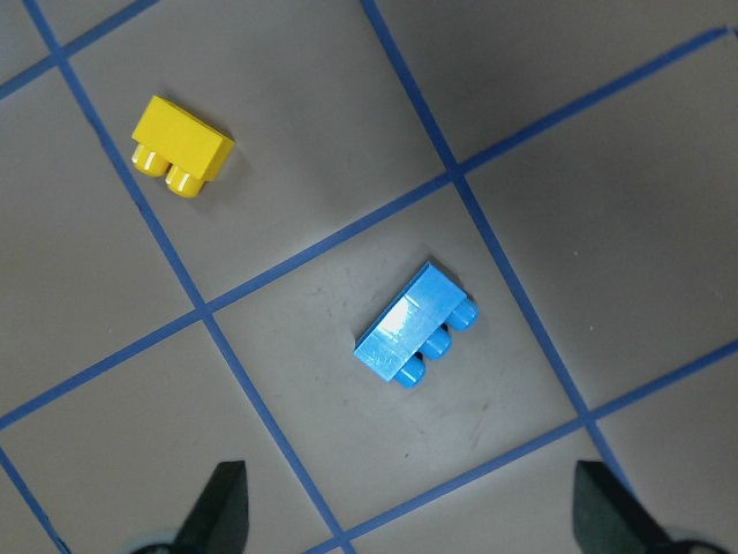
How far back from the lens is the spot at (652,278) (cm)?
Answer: About 43.4 cm.
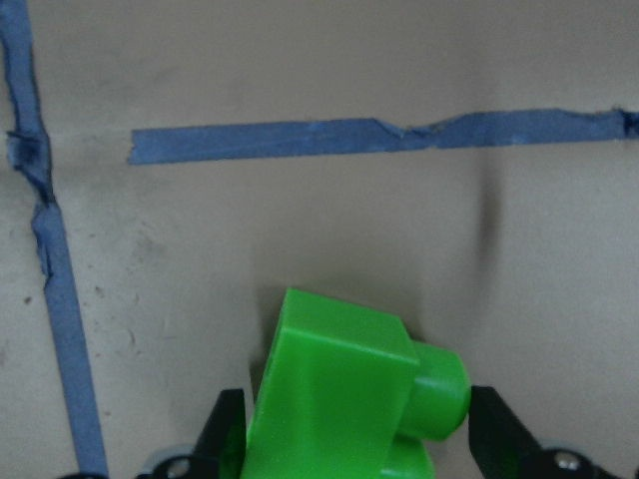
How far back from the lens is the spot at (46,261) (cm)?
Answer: About 14.7 cm.
